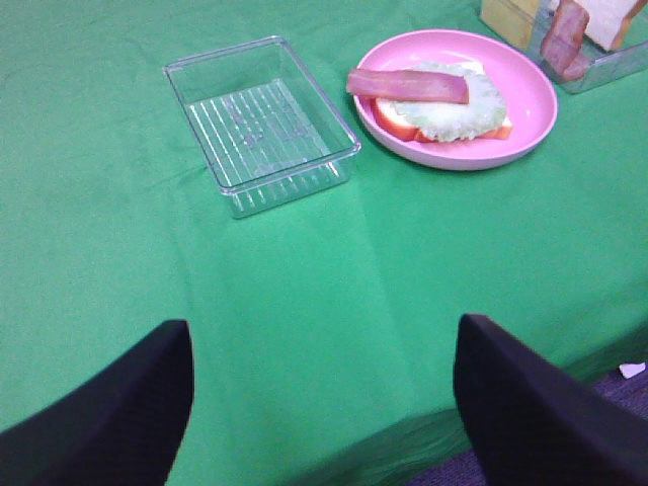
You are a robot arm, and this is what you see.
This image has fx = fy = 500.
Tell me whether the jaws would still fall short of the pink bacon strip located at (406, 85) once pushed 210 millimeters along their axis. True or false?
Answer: True
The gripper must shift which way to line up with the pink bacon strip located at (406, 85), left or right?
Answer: For the pink bacon strip located at (406, 85), it's right.
